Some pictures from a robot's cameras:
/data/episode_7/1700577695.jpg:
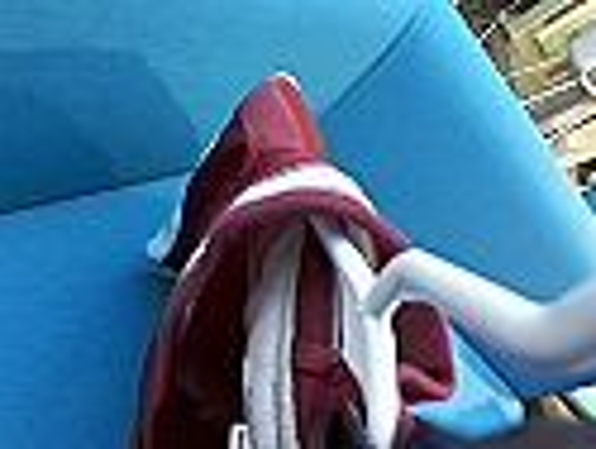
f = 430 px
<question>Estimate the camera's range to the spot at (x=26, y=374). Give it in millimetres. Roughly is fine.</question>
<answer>approx. 367 mm</answer>
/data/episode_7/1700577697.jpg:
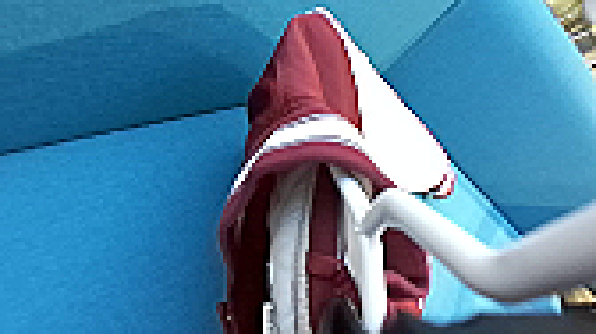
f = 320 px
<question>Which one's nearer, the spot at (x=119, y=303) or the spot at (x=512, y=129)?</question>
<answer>the spot at (x=119, y=303)</answer>
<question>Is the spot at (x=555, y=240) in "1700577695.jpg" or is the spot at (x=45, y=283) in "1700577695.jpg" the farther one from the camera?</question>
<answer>the spot at (x=555, y=240) in "1700577695.jpg"</answer>
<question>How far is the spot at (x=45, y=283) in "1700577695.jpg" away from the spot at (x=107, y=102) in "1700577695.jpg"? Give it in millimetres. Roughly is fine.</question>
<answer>approx. 191 mm</answer>
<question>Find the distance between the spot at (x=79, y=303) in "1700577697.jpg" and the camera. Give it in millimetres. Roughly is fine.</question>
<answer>approx. 306 mm</answer>
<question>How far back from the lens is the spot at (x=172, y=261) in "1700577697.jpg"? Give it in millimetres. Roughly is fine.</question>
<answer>approx. 367 mm</answer>
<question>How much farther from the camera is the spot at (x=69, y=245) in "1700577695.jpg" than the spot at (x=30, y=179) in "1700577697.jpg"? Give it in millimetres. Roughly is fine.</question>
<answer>117 mm</answer>
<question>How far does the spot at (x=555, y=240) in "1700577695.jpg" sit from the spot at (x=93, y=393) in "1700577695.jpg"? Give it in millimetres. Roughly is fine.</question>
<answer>approx. 789 mm</answer>
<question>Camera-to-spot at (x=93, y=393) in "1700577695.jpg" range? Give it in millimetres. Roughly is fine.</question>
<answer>approx. 399 mm</answer>
